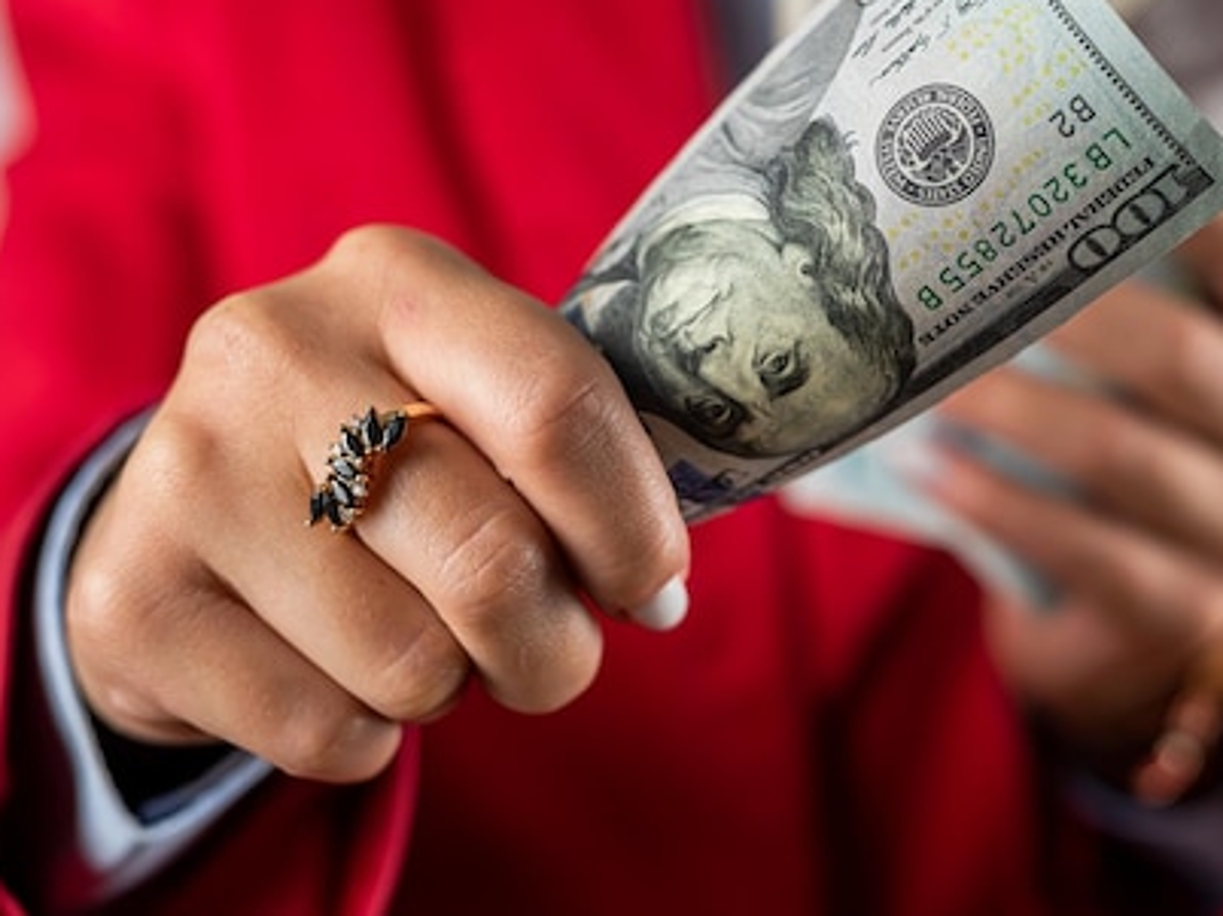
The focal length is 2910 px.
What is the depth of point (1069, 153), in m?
0.43
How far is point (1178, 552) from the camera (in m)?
0.63
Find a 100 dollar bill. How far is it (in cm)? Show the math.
Location: (898, 199)
Endpoints: (643, 418), (1111, 16)
Span in pixels = √((1111 - 643)² + (418 - 16)²) = 617 px
True span ≈ 9.5 cm
Depth = focal length · true span / span in pixels = 2910 · 9.5 / 617 = 44.8 cm
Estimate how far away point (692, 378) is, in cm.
45.6
